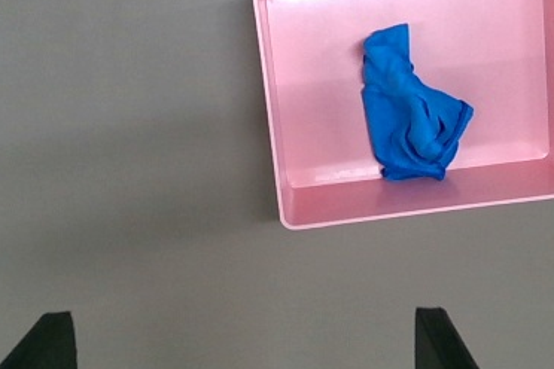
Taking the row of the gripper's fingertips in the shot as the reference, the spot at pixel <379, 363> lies below it.
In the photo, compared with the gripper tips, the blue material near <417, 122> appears higher.
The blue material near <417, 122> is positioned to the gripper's right.
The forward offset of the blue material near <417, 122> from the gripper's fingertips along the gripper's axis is 15.8 in.
